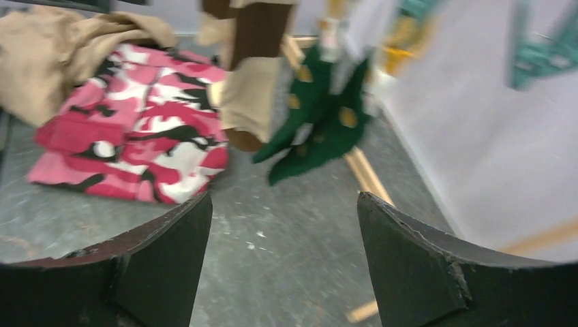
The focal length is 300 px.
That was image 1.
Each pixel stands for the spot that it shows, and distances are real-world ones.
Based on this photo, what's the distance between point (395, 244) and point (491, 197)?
Around 51.3 cm.

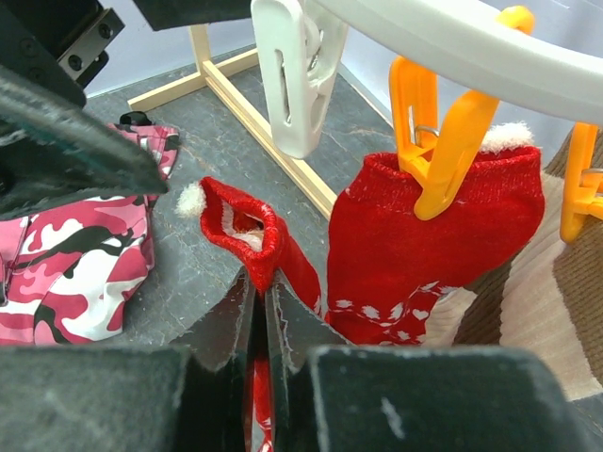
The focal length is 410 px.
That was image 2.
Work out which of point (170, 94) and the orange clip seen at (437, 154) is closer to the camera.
the orange clip seen at (437, 154)

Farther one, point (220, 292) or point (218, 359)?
Probably point (220, 292).

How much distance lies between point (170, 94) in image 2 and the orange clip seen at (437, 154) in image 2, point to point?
That's roughly 60.3 cm.

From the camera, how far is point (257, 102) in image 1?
Approximately 32.7 cm.

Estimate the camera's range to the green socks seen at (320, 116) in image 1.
It's roughly 29.1 cm from the lens.

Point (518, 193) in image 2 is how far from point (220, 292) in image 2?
36.6 cm

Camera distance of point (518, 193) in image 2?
Somewhere near 14.3 cm.

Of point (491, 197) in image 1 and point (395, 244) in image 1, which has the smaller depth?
Point (395, 244) in image 1 is closer.

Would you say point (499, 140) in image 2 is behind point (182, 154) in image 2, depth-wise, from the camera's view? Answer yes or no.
no

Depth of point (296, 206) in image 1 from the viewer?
Roughly 50.3 cm from the viewpoint.

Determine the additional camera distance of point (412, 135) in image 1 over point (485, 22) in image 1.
Approximately 17.0 cm.

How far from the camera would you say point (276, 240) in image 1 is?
Roughly 46.2 cm from the viewpoint.

